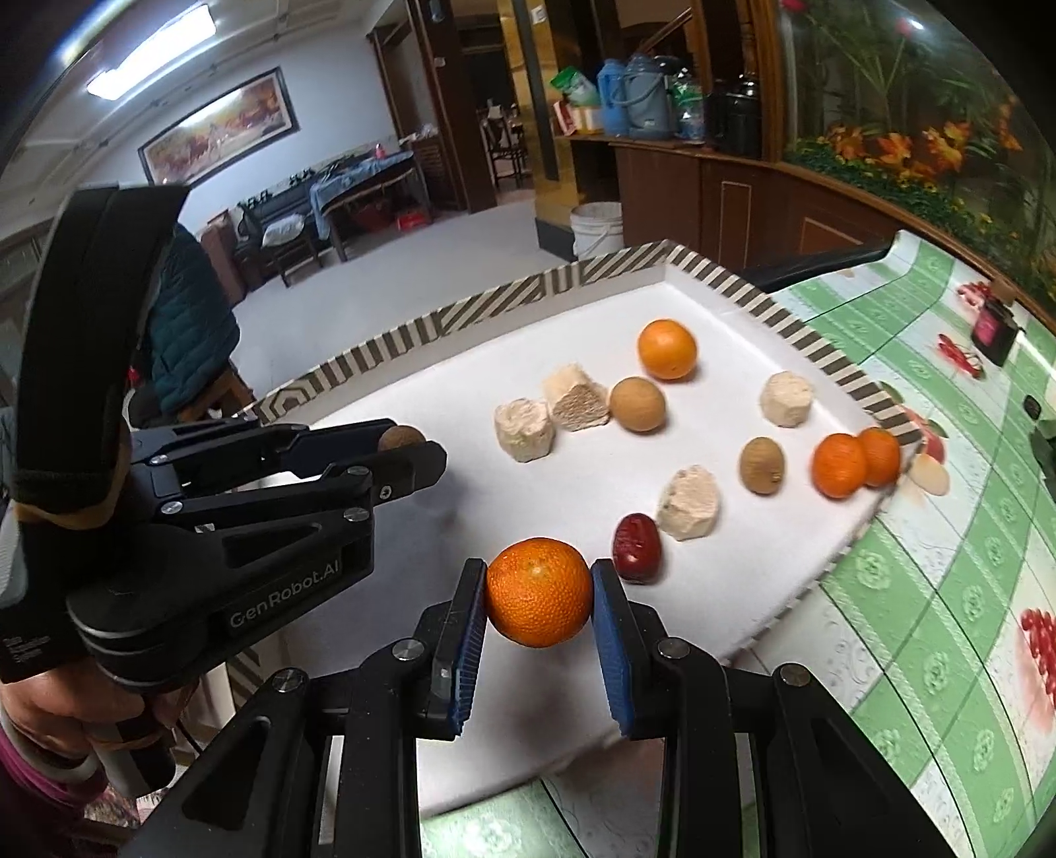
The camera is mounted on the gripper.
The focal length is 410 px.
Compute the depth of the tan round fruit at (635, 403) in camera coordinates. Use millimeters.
187
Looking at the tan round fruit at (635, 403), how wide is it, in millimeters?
27
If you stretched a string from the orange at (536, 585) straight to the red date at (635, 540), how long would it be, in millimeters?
57
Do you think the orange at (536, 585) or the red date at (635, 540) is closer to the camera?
orange
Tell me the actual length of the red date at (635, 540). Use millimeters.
27
